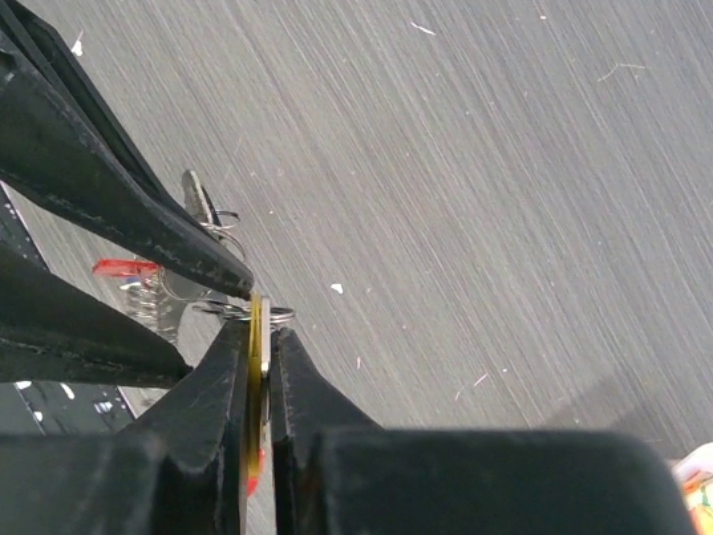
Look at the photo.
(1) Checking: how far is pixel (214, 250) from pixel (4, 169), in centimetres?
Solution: That's roughly 4.9 centimetres.
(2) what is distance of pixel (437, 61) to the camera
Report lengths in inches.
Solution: Maybe 20.5 inches.
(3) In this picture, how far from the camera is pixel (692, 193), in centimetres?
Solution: Somewhere near 61.1 centimetres.
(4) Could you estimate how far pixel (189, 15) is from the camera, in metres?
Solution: Roughly 0.447 metres from the viewpoint.
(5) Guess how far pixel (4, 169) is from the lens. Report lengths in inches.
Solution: Estimated at 3.1 inches.
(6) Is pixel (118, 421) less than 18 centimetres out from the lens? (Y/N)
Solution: N
